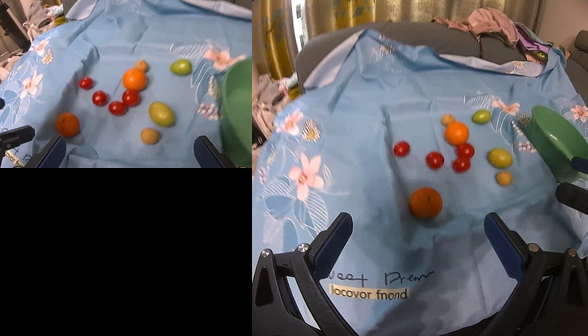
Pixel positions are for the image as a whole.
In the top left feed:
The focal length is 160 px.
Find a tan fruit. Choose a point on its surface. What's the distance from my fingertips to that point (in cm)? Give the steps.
Where the fingertips would meet: at (131, 135), depth ≈ 12.9 cm
Tan fruit: at (149, 135), depth ≈ 22.2 cm
Forward = object depth − fingertip depth = 22.2 − 12.9 = 9.3 cm
Right of the fingertips ≈ 2.7 cm
Down from the fingertips ≈ 2.7 cm
Straight-line distance = √(forward² + right² + down²) = √(9.3² + 2.7² + 2.7²) = 10.1 cm
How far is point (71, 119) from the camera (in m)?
0.250
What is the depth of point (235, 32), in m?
0.405
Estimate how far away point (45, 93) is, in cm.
34.4
